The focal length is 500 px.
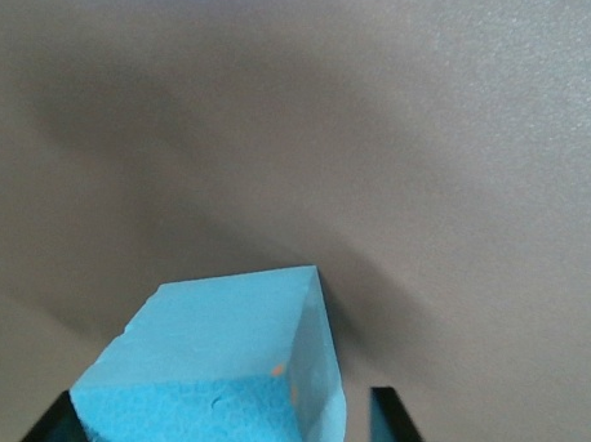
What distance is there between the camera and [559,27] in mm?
134

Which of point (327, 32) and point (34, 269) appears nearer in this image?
point (327, 32)

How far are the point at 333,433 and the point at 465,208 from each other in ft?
0.256

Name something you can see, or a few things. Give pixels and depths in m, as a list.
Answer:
- light blue block (222, 402): 0.113 m

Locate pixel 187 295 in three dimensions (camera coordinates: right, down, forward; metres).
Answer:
(-0.036, 0.025, 0.162)

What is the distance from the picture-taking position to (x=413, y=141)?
14.9 centimetres

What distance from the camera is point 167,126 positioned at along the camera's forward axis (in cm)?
15.8

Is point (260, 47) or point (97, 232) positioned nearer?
point (260, 47)

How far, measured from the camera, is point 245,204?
163mm

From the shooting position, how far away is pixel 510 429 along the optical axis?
0.569 feet

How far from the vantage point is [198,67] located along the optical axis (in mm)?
151

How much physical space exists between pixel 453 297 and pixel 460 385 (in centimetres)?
3.3

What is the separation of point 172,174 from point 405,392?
0.358 feet

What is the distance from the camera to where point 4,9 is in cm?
15.4

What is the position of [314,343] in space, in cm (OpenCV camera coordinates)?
(0.5, 3.5, 14.4)

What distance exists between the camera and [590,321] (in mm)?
157

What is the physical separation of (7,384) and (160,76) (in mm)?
150

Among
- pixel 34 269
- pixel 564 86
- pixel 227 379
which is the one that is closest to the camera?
pixel 227 379
